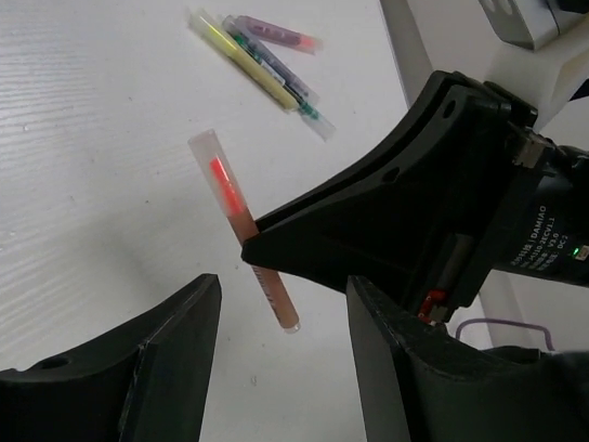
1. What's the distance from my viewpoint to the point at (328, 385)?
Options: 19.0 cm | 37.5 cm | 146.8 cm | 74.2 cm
37.5 cm
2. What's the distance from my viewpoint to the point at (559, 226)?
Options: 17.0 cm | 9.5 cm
17.0 cm
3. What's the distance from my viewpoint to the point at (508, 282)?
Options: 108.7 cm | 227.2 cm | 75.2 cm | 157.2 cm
75.2 cm
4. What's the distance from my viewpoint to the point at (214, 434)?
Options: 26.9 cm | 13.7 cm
26.9 cm
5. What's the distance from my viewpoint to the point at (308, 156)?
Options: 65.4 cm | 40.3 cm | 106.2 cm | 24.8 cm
40.3 cm
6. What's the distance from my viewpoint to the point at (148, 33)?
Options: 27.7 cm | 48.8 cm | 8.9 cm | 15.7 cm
27.7 cm
